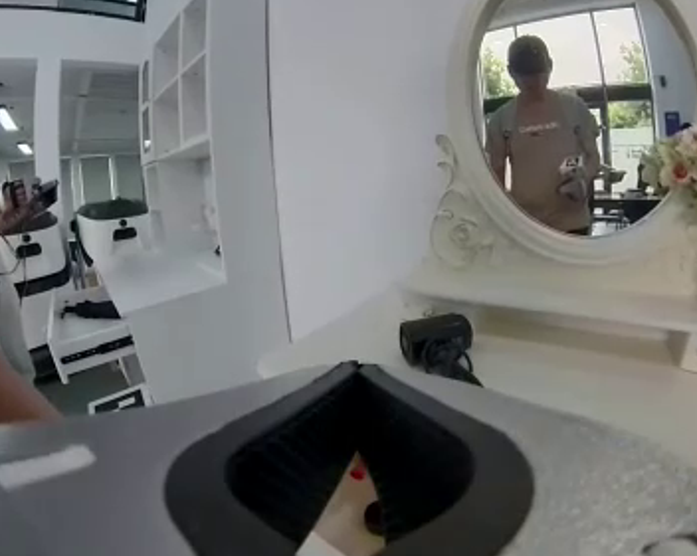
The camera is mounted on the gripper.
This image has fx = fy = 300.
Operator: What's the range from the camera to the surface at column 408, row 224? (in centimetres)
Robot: 74.0
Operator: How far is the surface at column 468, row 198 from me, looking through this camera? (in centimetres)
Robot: 59.3
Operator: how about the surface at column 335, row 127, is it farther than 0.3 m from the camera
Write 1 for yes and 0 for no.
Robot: 1
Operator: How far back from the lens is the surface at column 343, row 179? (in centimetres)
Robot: 84.7
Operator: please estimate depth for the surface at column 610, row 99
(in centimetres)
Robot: 38.0
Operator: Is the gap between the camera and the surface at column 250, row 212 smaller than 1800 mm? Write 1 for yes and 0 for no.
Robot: 1
